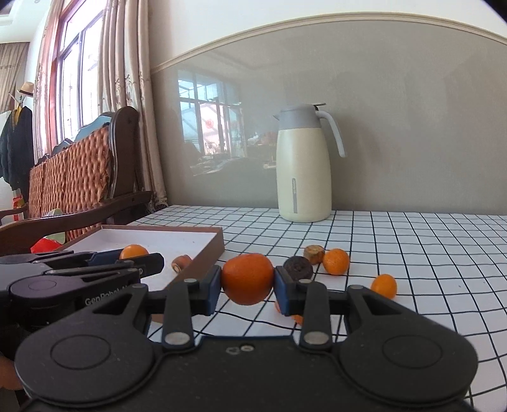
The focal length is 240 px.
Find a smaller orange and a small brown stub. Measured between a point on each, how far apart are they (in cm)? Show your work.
Smaller orange: pixel (384, 286), depth ≈ 23.2 cm
Small brown stub: pixel (314, 254), depth ≈ 34.8 cm
Gap in the image plane ≈ 6.2 cm
Depth gap = 34.8 − 23.2 = 11.6 cm
Total distance = √(gap in the image plane² + depth gap²) = √(6.2² + 11.6²) = 13.2 cm
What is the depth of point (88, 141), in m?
0.801
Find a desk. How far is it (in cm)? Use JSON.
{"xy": [412, 254], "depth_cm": 32.9}
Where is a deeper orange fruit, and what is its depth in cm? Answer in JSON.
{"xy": [248, 279], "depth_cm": 12.4}
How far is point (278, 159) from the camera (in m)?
0.547
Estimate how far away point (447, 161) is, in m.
0.448
